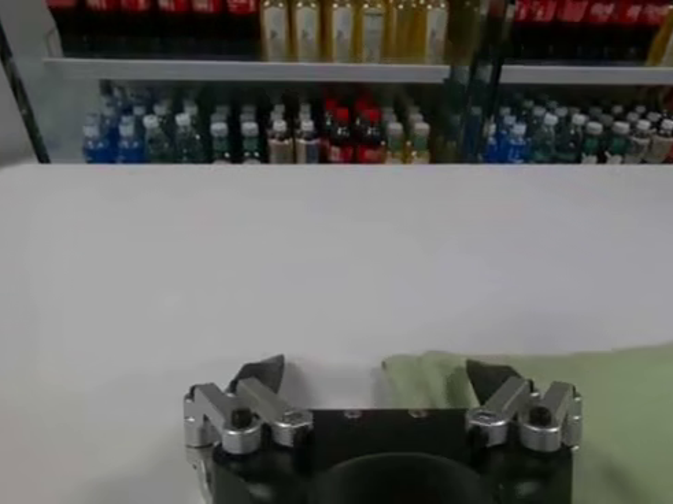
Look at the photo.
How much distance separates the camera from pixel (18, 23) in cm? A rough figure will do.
92
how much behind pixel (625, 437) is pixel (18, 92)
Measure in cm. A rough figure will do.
73
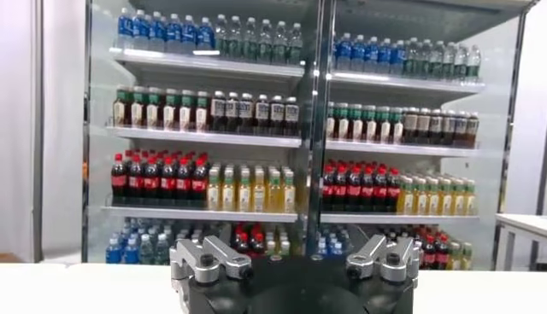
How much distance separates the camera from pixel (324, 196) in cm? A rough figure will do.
140
